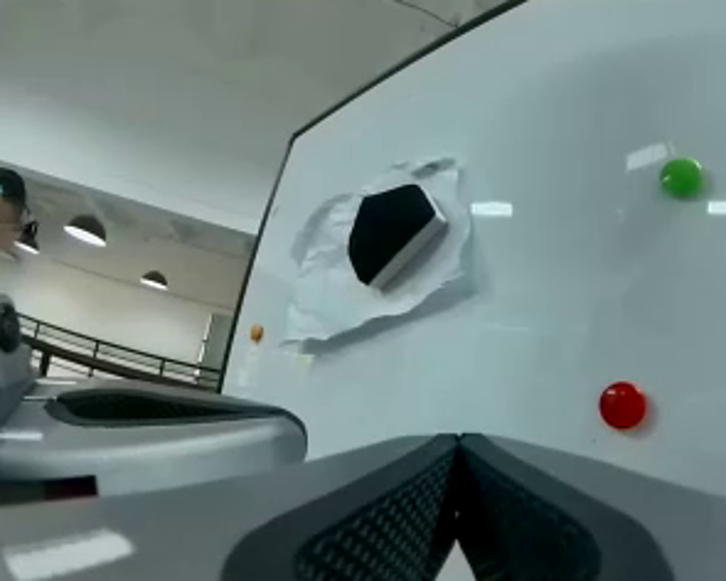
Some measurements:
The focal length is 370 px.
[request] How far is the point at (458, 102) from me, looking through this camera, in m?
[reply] 0.413 m.
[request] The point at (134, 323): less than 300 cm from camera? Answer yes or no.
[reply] No.
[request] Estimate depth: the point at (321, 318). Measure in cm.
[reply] 47.5 cm.
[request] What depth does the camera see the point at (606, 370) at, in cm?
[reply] 20.7 cm.
